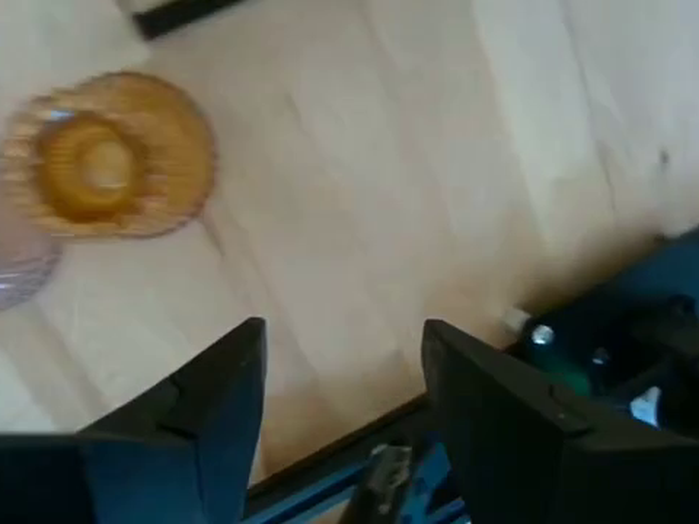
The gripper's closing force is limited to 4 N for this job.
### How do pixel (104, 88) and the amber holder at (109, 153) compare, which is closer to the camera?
The amber holder at (109, 153)

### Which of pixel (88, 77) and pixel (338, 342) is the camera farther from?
Pixel (338, 342)

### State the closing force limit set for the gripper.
The closing force limit is 4 N.

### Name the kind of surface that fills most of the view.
A pale wooden surface

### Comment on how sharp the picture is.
The image is rather soft and blurry, with little fine detail.

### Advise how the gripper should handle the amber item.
Grip it gently and evenly by its edges, since it looks like glass and could chip or slip.

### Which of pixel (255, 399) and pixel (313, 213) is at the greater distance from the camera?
Pixel (313, 213)

